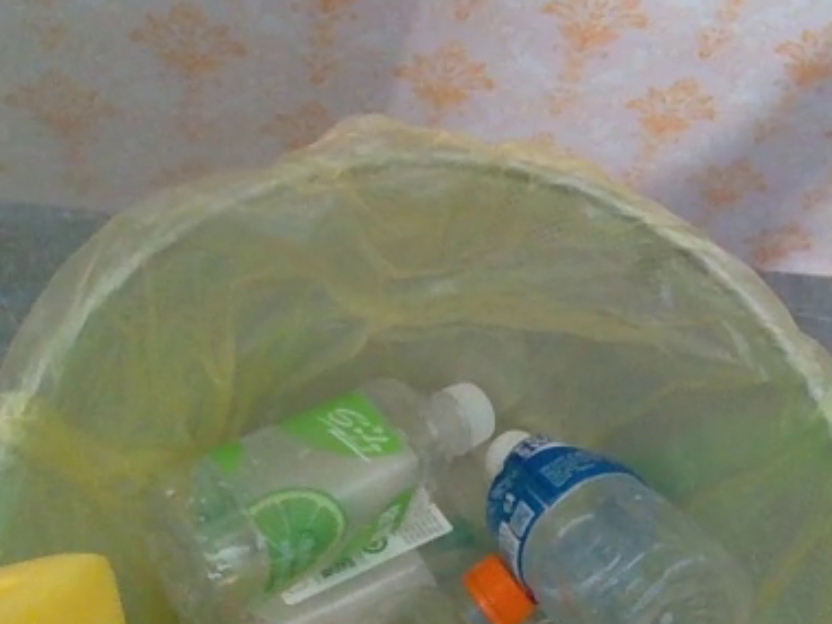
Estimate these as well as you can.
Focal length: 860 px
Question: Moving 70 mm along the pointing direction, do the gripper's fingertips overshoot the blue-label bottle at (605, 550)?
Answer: no

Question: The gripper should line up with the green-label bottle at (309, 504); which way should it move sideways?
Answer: left

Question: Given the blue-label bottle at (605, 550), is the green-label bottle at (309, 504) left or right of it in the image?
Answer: left

